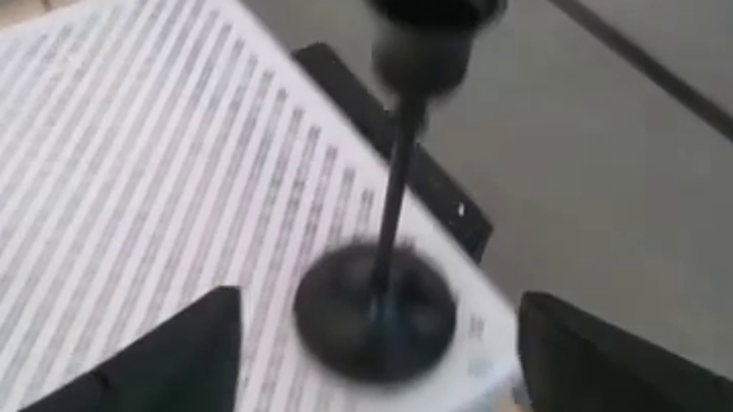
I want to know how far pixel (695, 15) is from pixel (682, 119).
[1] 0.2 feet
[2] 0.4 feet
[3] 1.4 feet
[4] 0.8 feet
[3] 1.4 feet
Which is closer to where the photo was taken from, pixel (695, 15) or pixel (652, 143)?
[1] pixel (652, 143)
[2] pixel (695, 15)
[1] pixel (652, 143)
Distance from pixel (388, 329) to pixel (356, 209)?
0.2 feet
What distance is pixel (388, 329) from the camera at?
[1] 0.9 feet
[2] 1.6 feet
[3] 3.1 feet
[1] 0.9 feet
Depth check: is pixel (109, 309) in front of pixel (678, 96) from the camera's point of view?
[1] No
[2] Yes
[2] Yes
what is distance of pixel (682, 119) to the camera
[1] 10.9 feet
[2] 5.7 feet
[2] 5.7 feet
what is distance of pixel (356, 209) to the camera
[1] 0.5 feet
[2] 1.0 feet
[2] 1.0 feet
